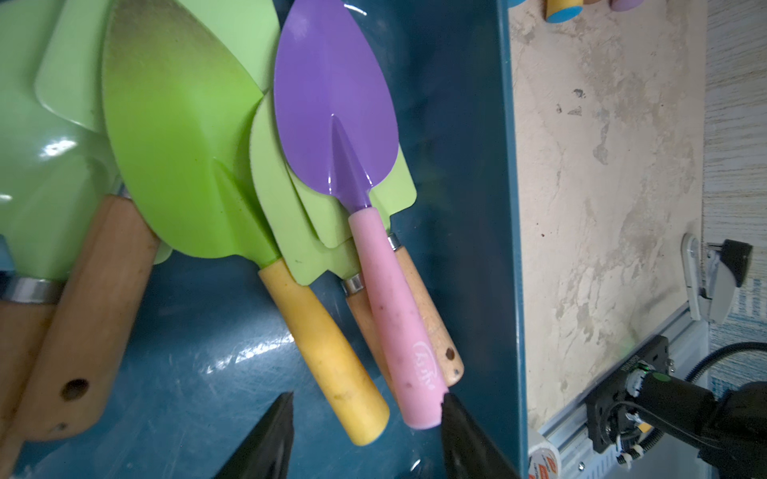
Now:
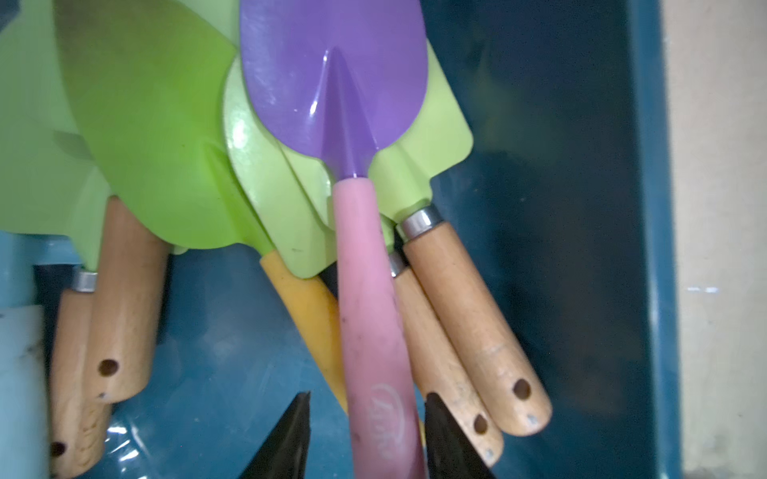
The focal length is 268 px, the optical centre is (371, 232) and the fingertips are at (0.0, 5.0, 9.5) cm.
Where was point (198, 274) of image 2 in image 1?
[172, 288]
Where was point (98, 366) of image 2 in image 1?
[62, 388]
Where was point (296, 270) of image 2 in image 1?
[298, 278]
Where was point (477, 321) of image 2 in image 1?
[425, 311]
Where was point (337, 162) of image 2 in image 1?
[349, 195]
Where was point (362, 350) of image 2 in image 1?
[401, 323]
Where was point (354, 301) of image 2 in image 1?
[388, 291]
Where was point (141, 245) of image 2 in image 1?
[143, 248]
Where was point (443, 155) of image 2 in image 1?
[398, 201]
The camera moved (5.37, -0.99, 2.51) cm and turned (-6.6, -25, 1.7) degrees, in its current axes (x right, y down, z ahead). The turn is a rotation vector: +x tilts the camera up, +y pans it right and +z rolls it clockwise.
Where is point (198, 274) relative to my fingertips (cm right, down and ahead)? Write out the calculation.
In image 1: (172, 288)
Lens distortion: small
With the camera's turn undone = (172, 288) rotated by (6.6, 25, -1.7) degrees = (319, 252)
Disparity in x = 319 - 198 = 121 px
Pixels from centre = 319 - 371 = -52 px
Depth = (focal length · move right - pixels from centre · move ahead) / disparity = (268 · 5.37 - (-52) · 2.51) / 121 = (1439.16 - (-130.52)) / 121 = 1569.68 / 121 = 13.0 cm
Right of the camera = (x - centre x) · depth / focal length = (198 - 371) · 13.0 / 268 = -8.4 cm
Down from the camera = (y - centre y) · depth / focal length = (274 - 232) · 13.0 / 268 = 2.0 cm
Offset = (right, down, depth) - fingertips = (-8.4, 2.0, 13.0) - (0.0, 5.0, 9.5) = (-8.4, -3.0, 3.5) cm
Between the fingers? no
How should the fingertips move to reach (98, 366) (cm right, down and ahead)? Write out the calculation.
In image 1: (62, 388)
Lens distortion: small
With the camera's turn undone = (62, 388) rotated by (6.6, 25, -1.7) degrees = (261, 318)
Disparity in x = 261 - 98 = 163 px
Pixels from centre = 261 - 371 = -110 px
Depth = (focal length · move right - pixels from centre · move ahead) / disparity = (268 · 5.37 - (-110) · 2.51) / 163 = (1439.16 - (-276.1)) / 163 = 1715.26 / 163 = 10.5 cm
Right of the camera ≈ -10.7 cm
Down from the camera ≈ 5.0 cm
Offset = (right, down, depth) - fingertips = (-10.7, 5.0, 10.5) - (0.0, 5.0, 9.5) = (-10.7, 0.0, 1.0) cm
Between the fingers? no
